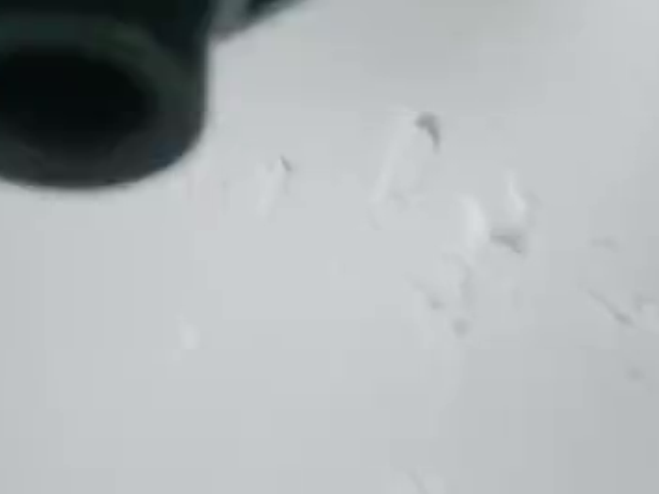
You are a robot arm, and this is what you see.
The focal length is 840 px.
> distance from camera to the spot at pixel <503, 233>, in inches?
10.5 in
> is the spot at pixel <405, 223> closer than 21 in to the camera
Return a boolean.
True
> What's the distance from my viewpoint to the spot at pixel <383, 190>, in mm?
255 mm
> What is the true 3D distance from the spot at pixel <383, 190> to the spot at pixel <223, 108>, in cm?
5.4 cm
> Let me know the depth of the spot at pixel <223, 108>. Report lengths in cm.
24.1 cm
